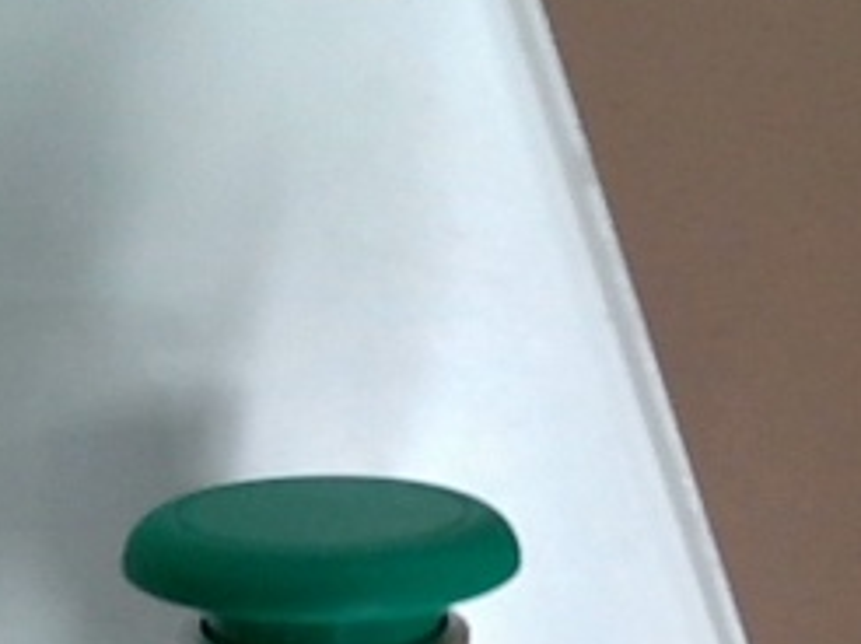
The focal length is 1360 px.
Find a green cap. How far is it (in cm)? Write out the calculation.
Position in the image: (309, 575)
Opposite edges: (127, 575), (509, 575)
Size in the image = 509 - 127 = 382 px
Real size ≈ 3.7 cm
Distance = focal length * real size / size in the image = 1360 * 3.7 / 382 = 13.2 cm
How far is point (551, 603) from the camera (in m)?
0.272
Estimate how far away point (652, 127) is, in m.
0.299
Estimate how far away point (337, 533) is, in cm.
13.1
